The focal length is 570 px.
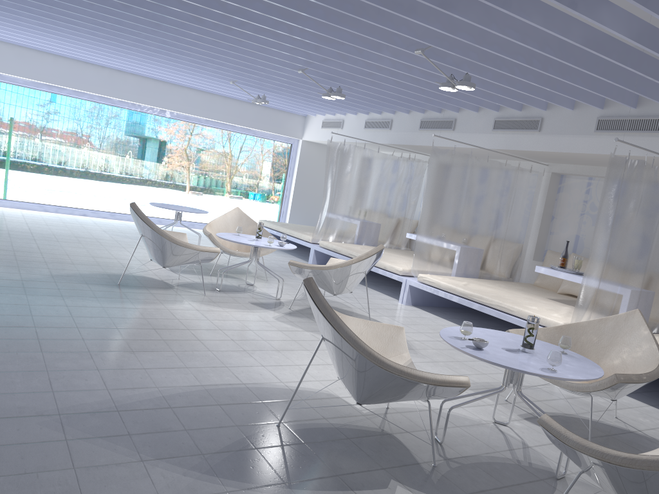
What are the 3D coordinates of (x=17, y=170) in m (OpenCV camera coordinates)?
(-5.64, -1.39, 10.33)

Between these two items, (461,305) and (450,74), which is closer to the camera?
(450,74)

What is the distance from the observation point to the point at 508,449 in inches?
119

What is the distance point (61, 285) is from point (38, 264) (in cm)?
83

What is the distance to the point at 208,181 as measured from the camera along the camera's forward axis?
40.1 ft

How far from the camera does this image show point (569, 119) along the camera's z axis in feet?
20.2

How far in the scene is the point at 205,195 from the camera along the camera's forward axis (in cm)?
1223

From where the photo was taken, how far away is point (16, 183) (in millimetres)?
10362

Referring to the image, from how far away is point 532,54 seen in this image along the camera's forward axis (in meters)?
4.69

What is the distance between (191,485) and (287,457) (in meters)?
0.49

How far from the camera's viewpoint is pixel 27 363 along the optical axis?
303cm

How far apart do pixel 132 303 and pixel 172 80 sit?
19.1 ft

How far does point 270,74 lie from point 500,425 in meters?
5.37

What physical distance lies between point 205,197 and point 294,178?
2.19 metres

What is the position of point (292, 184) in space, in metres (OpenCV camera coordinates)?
(-0.74, -1.25, 11.37)

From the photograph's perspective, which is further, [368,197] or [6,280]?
[368,197]

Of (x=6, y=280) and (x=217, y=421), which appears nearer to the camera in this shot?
(x=217, y=421)

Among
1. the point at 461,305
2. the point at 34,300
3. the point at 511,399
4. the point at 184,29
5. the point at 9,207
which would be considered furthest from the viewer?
the point at 9,207

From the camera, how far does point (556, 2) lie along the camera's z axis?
3.27 metres

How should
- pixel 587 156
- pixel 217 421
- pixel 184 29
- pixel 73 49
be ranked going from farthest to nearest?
pixel 73 49 > pixel 587 156 > pixel 184 29 > pixel 217 421

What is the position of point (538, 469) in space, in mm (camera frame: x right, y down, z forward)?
(1037, 1107, 2833)

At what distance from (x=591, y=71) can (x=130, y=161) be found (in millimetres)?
9055

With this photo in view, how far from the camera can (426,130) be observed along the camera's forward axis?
808cm
